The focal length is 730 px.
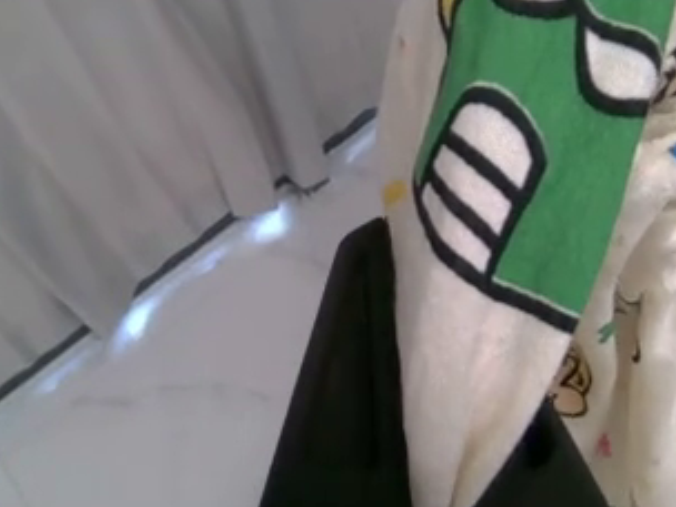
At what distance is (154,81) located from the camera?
1384mm

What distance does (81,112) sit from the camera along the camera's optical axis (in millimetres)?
1308

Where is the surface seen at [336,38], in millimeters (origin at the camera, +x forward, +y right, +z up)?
(1580, -2, 468)

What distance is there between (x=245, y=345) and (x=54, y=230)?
1.391 feet

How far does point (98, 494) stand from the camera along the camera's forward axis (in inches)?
50.33

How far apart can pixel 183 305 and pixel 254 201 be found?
0.276 meters

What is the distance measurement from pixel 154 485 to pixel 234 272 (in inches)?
18.83

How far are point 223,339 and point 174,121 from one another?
44.9 centimetres

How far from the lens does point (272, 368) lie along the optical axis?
1.384 metres

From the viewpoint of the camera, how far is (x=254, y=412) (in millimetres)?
1330

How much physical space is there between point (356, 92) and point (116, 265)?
677 millimetres

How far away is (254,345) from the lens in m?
1.426

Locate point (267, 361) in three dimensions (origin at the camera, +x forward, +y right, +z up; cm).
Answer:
(139.6, -13.5, -21.1)

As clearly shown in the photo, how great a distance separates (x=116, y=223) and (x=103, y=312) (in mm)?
182

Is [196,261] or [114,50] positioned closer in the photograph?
[114,50]

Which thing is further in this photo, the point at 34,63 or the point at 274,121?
the point at 274,121

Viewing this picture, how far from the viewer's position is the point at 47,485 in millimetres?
1309

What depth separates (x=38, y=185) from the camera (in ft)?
4.276

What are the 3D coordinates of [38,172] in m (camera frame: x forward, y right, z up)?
(1.297, -0.539, 0.146)

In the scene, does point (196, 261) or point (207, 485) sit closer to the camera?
point (207, 485)

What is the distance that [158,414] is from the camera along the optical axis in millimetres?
1363
